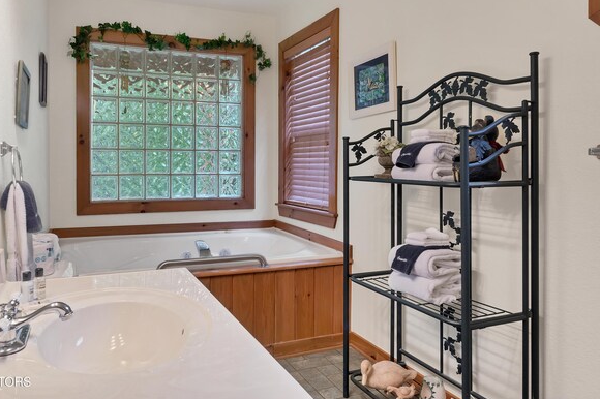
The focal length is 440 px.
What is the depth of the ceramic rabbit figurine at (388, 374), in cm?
213.3
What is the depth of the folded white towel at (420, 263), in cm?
179.9
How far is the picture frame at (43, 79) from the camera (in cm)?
295.9
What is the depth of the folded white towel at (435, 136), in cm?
181.3
